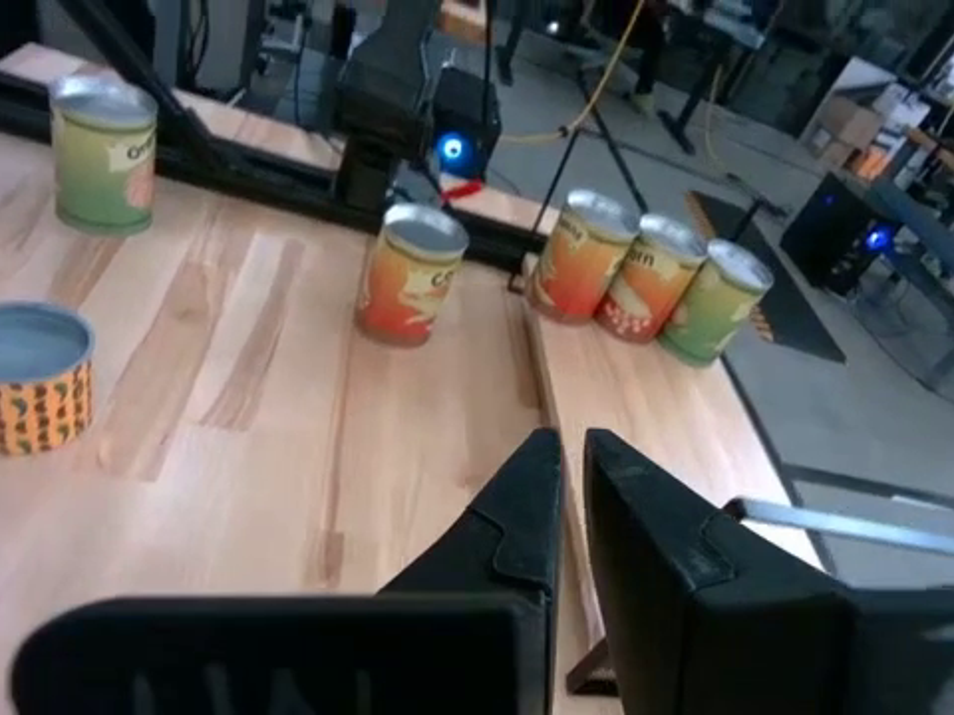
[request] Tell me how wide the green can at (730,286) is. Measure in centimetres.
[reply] Approx. 5.7 centimetres.
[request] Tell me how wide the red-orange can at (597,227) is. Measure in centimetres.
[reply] Approx. 6.3 centimetres.
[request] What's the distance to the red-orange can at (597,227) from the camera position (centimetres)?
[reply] Approx. 52.1 centimetres.
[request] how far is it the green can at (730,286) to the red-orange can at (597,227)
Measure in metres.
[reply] Approx. 0.131 metres.
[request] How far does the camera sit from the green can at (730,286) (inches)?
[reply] Approx. 22.0 inches.
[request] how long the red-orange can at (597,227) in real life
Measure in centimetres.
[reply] Approx. 11.1 centimetres.
